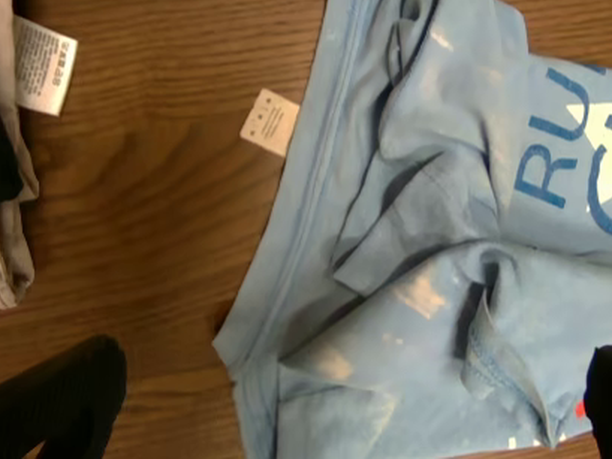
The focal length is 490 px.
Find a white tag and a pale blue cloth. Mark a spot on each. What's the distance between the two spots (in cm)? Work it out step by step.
White tag: at (47, 48), depth ≈ 21.7 cm
Pale blue cloth: at (542, 207), depth ≈ 26.1 cm
Difference across the image ≈ 25.0 cm
Depth difference = 26.1 − 21.7 = 4.4 cm
Total distance = √(difference across the image² + depth difference²) = √(25.0² + 4.4²) = 25.4 cm
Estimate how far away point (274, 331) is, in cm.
24.7
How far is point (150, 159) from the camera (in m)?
0.233
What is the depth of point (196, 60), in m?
0.232
